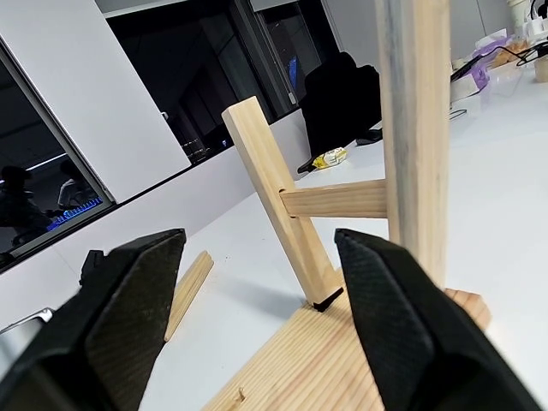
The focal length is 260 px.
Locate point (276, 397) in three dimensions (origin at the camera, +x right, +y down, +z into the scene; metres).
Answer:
(0.008, 0.138, 0.203)

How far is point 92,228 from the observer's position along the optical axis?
4.131 feet

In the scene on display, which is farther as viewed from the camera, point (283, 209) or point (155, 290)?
point (283, 209)

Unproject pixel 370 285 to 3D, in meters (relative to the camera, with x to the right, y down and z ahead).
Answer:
(0.029, 0.018, 0.073)

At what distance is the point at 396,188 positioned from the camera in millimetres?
147

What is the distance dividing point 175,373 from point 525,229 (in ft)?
1.381

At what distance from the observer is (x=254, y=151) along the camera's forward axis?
250mm

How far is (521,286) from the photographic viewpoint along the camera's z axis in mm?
210

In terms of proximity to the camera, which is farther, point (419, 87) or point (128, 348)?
point (419, 87)

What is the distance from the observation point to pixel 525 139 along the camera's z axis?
40.8 cm

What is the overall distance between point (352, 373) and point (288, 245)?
0.393 feet

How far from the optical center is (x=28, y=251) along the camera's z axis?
120.8 centimetres

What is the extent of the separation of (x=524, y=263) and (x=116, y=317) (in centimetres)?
31.0

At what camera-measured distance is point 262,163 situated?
0.828ft

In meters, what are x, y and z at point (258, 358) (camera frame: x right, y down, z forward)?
(-0.008, 0.131, 0.249)

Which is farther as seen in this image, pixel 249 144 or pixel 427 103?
pixel 249 144

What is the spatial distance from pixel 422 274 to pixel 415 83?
3.96 inches

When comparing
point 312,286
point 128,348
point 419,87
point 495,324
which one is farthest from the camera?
point 312,286

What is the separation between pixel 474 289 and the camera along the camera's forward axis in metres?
0.228

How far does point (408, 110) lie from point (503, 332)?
180 mm

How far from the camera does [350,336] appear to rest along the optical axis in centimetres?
21.9

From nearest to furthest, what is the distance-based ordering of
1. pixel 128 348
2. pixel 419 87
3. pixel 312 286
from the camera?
pixel 128 348, pixel 419 87, pixel 312 286

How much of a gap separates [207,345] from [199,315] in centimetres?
8.6
